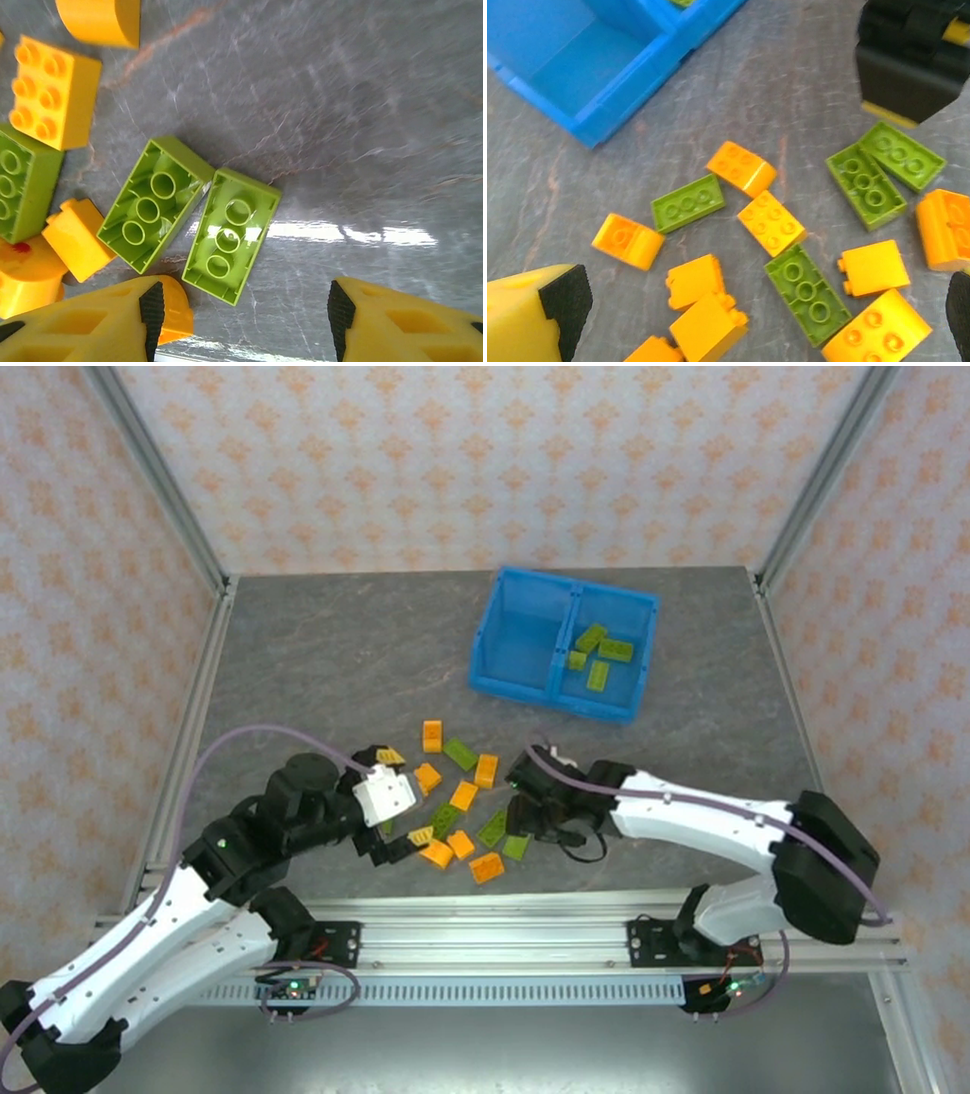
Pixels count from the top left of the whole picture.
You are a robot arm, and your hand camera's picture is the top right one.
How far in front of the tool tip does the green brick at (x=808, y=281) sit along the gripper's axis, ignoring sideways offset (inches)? 5.1 in
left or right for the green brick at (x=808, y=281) right
